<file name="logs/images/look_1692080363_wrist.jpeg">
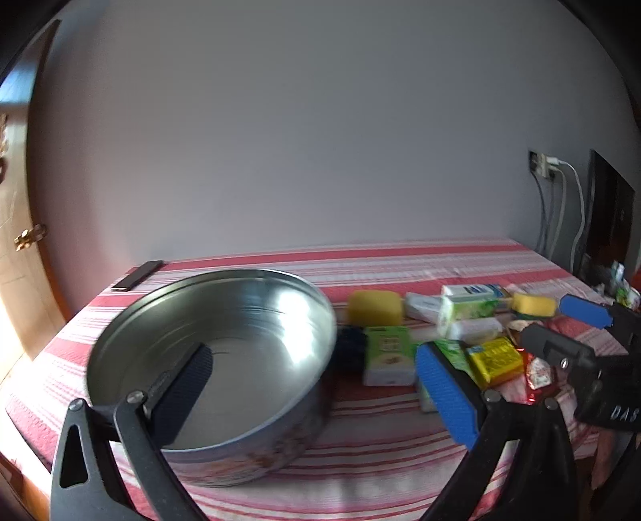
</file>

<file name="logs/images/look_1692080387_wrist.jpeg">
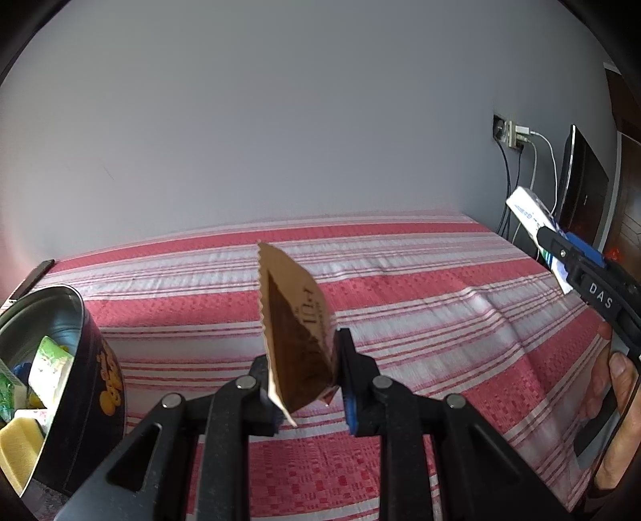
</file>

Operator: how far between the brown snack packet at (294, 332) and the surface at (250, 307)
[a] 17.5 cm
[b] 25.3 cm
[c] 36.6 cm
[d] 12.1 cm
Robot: [a]
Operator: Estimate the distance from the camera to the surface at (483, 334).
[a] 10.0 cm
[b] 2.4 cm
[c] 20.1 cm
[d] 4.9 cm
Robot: [c]
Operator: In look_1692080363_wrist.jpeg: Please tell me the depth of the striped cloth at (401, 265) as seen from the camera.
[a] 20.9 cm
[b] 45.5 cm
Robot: [b]
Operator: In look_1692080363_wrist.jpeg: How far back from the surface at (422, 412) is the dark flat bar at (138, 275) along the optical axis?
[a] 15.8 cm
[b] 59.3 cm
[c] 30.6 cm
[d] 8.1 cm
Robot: [c]
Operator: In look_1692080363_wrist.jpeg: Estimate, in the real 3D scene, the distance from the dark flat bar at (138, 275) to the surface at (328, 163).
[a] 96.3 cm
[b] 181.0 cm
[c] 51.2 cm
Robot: [c]
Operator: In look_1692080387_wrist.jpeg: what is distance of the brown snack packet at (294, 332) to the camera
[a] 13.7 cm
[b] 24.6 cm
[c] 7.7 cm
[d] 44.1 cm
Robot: [c]
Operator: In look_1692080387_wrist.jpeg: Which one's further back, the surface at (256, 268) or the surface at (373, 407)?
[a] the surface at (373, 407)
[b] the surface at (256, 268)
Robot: [b]
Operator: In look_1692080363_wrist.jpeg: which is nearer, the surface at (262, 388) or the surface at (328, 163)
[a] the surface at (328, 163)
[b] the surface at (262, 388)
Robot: [b]
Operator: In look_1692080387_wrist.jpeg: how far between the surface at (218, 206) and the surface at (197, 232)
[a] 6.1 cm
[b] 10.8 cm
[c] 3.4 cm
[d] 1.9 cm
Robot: [a]
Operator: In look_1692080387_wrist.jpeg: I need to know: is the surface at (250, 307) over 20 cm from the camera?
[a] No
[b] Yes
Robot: [b]
